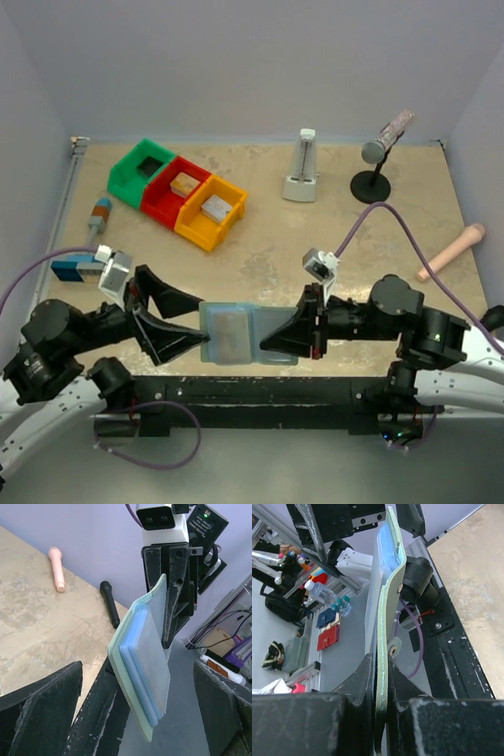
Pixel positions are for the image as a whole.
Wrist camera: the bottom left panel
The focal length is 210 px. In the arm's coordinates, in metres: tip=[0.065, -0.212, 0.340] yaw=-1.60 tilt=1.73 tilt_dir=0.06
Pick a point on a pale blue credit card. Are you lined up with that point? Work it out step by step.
Pale blue credit card: at (146, 656)
Where the gripper would land if lowered straight down: (136, 665)
Gap right in the image ≈ 0.008 m
Gap up in the image ≈ 0.014 m
Image right, in the arm's axes = (cos(yaw), sin(yaw)) = (cos(-1.60), sin(-1.60)) = (-0.029, -1.000)
Image up, in the arm's axes = (-sin(yaw), cos(yaw)) = (1.000, -0.029)
Move = gap right × image right + gap up × image up = 0.008 × (-0.029, -1.000) + 0.014 × (1.000, -0.029) = (0.014, -0.008) m
New position = tip + move = (0.065, -0.212) + (0.014, -0.008) = (0.079, -0.220) m
Length of the move = √(0.014² + (-0.008)²) = 0.016 m
Lined up (within 0.02 m)? 0.016 < 0.02, so yes
